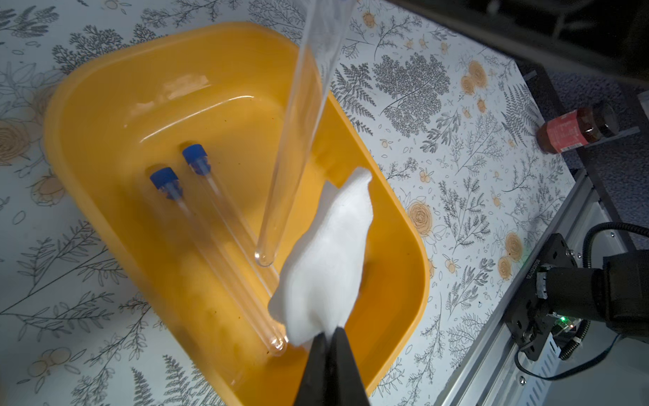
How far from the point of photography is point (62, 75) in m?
0.173

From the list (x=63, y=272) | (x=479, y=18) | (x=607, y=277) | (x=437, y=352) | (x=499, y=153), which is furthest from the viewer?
(x=499, y=153)

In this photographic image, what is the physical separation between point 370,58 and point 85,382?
0.376 metres

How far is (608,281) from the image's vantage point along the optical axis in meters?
0.287

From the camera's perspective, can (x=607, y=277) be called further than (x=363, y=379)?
Yes

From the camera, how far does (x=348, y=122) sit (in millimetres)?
185

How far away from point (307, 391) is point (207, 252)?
14.6 centimetres

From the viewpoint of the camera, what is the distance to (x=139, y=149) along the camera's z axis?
0.176 meters

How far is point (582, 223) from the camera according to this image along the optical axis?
0.445m

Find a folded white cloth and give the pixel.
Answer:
[329, 257]

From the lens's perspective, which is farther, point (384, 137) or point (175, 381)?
point (384, 137)

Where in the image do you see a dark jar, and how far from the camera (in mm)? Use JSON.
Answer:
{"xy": [574, 131], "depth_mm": 381}

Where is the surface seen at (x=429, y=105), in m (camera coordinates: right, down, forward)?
(0.145, -0.127, 0.328)

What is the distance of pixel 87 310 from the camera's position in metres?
0.156

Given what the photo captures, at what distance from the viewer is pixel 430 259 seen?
279 millimetres

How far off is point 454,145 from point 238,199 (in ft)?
0.978

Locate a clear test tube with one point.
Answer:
[296, 140]

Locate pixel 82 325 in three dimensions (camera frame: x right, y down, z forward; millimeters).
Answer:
(-155, 73, 153)

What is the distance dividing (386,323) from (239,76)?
22.3 cm

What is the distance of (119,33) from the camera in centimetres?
19.2
